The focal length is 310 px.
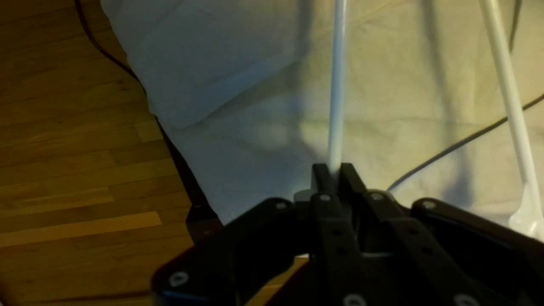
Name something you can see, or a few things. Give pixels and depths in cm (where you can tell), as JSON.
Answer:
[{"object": "white hanger", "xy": [337, 89]}, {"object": "pale sheet", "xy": [374, 97], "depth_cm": 20.7}, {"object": "thin dark cable", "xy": [463, 142]}]

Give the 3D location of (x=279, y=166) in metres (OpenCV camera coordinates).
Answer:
(0.005, 0.009, 0.233)

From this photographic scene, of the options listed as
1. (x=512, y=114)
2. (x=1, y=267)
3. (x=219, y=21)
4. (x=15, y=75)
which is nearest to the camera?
(x=219, y=21)

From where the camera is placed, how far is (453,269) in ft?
0.258

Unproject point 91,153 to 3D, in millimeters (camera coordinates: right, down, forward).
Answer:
(-566, -2, 969)

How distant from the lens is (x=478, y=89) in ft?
0.677

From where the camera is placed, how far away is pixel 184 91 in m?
0.206

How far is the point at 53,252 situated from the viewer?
1.247 m

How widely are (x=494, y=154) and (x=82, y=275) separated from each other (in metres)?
1.545

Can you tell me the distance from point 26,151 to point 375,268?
1211 mm

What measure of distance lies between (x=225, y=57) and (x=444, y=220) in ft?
0.484

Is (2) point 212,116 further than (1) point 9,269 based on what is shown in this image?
No

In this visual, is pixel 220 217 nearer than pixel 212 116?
No

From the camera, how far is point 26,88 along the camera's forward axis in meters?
0.869

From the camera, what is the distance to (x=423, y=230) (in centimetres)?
9.8

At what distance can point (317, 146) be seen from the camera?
225mm

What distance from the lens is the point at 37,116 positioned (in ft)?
2.999

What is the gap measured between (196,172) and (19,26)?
84.6 cm
